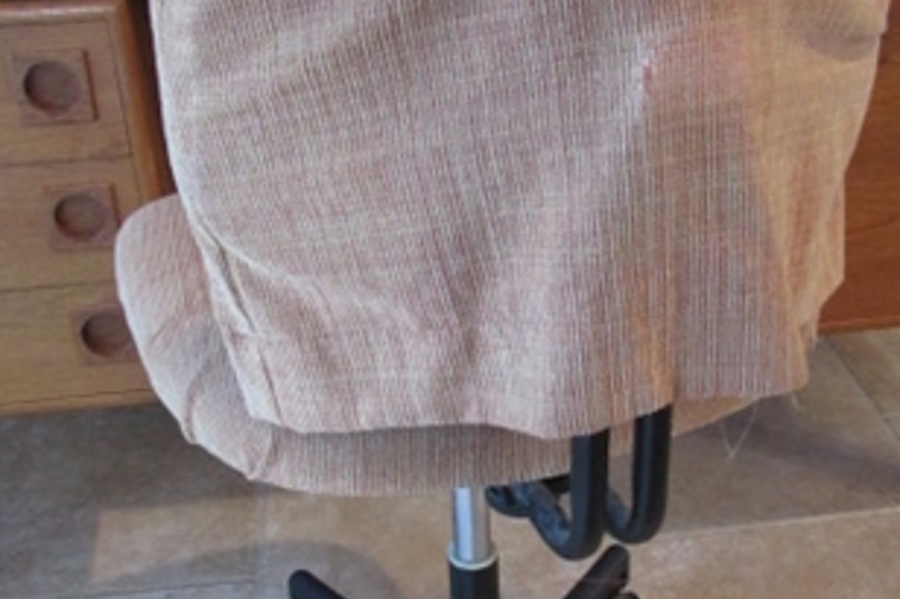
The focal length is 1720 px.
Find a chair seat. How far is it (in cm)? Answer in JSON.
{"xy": [276, 445], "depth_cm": 105.4}
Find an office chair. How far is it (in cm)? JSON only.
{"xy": [504, 179], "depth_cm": 92.9}
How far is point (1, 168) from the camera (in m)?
1.349
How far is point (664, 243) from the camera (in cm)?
94.4
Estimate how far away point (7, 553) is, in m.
1.816
